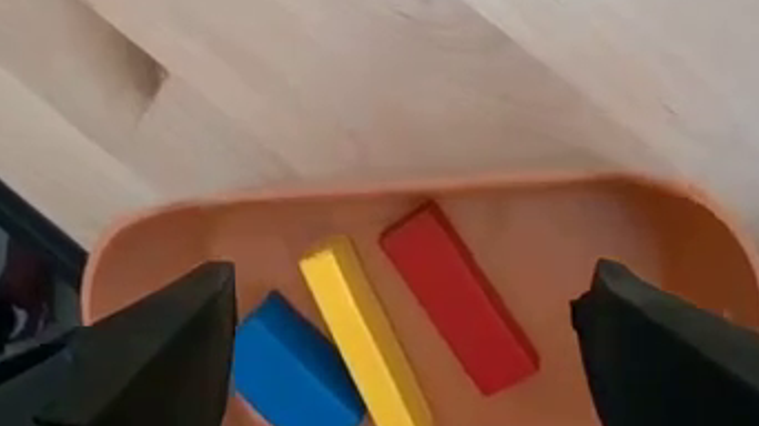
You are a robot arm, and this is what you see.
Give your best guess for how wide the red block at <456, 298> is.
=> I'd put it at 0.027 meters.
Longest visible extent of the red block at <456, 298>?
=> I'd guess 0.079 meters.
